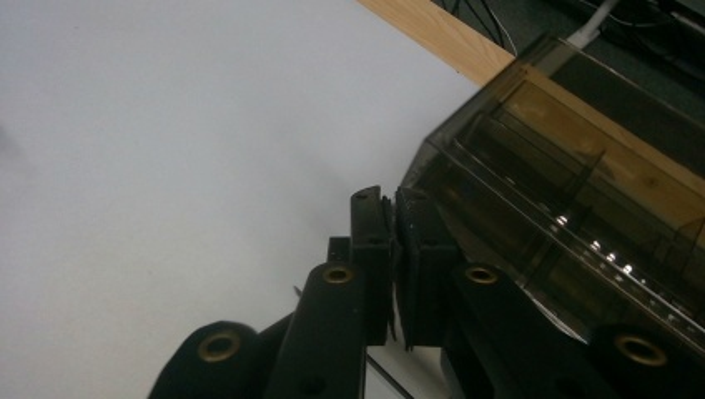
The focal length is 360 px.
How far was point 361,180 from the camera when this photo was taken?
0.28 meters

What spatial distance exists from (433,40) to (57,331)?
404 mm

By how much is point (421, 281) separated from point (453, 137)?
116 mm

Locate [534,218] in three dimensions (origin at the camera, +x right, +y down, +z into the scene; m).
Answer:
(0.082, 0.009, 0.162)

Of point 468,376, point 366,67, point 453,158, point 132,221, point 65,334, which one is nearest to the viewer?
point 468,376

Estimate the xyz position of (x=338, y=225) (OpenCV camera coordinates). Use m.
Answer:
(-0.010, 0.019, 0.260)

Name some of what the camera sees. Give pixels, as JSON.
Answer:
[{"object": "smoky clear box", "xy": [574, 216]}]

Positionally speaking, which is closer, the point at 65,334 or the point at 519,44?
the point at 65,334

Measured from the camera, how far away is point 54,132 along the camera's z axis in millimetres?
266

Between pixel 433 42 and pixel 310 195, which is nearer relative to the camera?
pixel 310 195

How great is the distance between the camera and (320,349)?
5.4 centimetres

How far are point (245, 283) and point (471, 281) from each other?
192 mm

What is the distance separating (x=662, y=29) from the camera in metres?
1.39

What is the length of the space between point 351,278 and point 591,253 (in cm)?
13.3

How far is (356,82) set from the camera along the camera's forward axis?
12.82 inches

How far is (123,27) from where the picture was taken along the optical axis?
32.2cm

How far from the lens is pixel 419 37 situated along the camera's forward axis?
391 millimetres

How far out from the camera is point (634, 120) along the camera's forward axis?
22.6 centimetres
